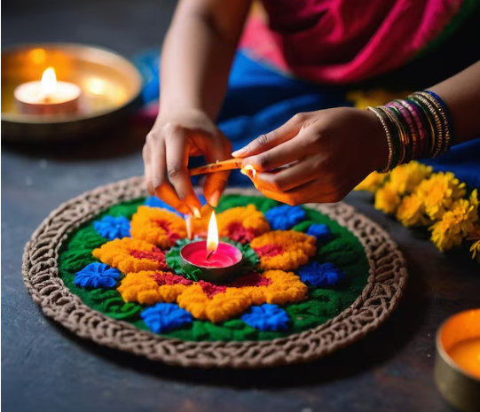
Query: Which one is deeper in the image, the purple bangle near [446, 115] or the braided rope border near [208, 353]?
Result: The purple bangle
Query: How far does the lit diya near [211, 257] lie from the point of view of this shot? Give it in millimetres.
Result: 949 millimetres
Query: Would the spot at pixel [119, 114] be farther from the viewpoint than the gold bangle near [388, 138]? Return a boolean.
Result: True
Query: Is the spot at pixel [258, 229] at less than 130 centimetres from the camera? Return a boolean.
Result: True
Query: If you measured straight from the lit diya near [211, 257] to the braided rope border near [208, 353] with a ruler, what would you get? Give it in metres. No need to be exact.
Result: 0.13 metres
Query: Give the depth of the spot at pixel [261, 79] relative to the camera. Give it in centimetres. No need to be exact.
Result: 129 centimetres
